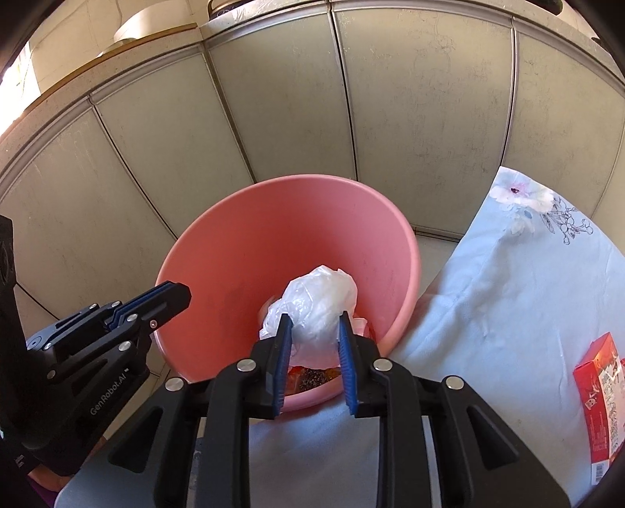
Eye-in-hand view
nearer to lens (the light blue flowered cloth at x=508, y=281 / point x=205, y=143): light blue flowered cloth at x=508, y=281
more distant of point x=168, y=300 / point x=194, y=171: point x=194, y=171
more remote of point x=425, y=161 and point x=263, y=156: point x=263, y=156
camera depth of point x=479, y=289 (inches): 5
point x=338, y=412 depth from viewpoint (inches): 4
